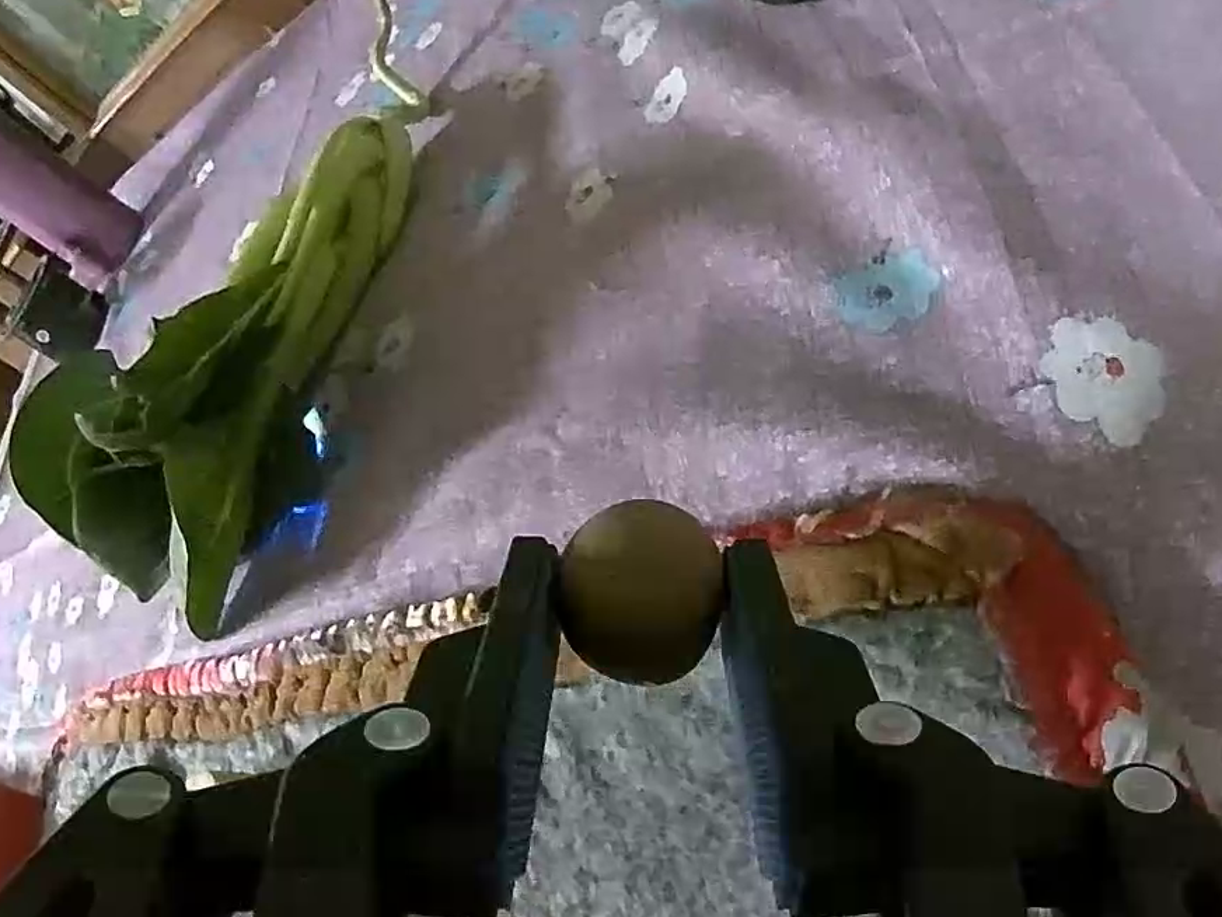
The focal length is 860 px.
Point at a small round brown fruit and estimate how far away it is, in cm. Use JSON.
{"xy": [642, 613], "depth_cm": 10.8}
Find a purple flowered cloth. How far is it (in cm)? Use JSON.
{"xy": [1172, 108], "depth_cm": 15.2}
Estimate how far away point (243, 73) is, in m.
0.591
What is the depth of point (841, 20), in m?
0.230
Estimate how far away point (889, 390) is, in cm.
16.4
